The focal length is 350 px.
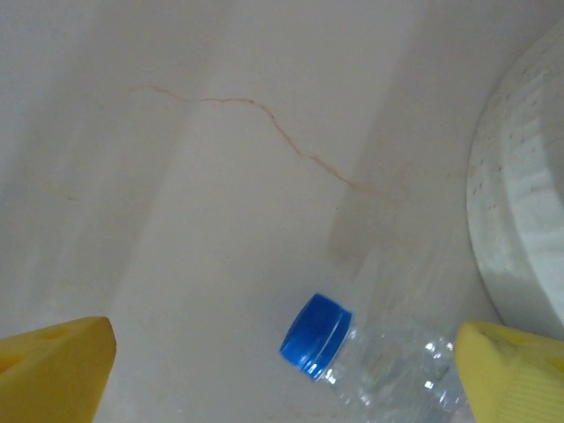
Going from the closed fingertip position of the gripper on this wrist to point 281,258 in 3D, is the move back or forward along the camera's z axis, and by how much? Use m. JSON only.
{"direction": "forward", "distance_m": 0.074}

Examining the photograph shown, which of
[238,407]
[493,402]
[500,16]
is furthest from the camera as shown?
[500,16]

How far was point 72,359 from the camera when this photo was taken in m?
0.078

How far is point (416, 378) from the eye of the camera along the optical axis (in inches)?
6.27

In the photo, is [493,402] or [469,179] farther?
[469,179]

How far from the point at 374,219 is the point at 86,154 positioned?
0.150 m

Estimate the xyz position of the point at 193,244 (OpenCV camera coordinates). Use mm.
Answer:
(-43, 16, 170)

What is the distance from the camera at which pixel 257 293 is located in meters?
0.166

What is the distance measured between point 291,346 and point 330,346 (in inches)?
0.59

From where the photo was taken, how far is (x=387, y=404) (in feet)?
0.519

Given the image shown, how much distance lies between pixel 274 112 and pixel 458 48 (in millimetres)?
102

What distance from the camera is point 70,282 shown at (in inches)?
6.64

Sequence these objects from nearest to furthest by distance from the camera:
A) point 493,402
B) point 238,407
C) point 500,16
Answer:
point 493,402
point 238,407
point 500,16

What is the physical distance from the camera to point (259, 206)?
171mm

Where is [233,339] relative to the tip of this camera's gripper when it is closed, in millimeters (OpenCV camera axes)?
(-24, 27, 69)

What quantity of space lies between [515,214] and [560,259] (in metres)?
0.024

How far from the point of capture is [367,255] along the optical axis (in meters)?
0.167

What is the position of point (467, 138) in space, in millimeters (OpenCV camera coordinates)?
(94, -37, 173)

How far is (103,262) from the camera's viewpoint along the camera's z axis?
0.170 metres

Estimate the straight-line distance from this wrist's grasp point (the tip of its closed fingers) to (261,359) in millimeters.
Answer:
78

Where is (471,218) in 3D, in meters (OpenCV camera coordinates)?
(0.091, 0.004, 0.165)

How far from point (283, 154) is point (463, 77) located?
0.102 metres

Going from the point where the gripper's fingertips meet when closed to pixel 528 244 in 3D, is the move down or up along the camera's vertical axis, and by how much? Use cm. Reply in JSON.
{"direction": "up", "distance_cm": 2.2}

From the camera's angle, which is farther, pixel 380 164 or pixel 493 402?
pixel 380 164

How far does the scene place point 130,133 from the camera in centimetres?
17.8

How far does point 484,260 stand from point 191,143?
0.151 meters
